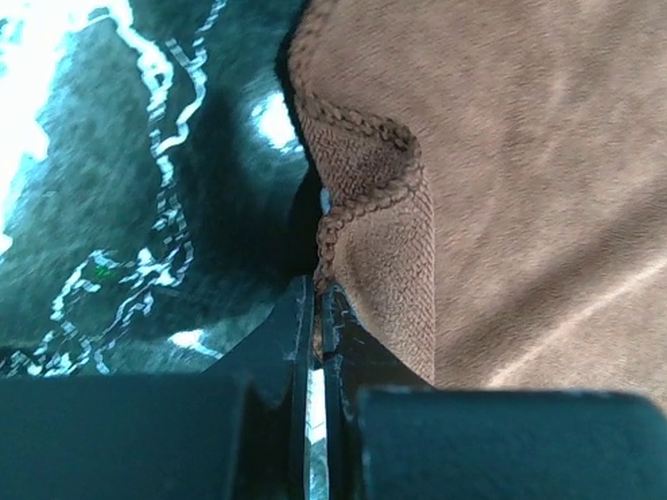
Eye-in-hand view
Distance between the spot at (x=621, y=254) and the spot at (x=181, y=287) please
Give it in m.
about 0.14 metres
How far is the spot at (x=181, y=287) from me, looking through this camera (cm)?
about 14 centimetres
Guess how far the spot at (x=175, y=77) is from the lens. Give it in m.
about 0.12 metres
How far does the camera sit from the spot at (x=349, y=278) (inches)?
about 6 inches
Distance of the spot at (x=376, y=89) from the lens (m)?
about 0.14 metres
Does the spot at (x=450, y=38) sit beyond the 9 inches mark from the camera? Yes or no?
no
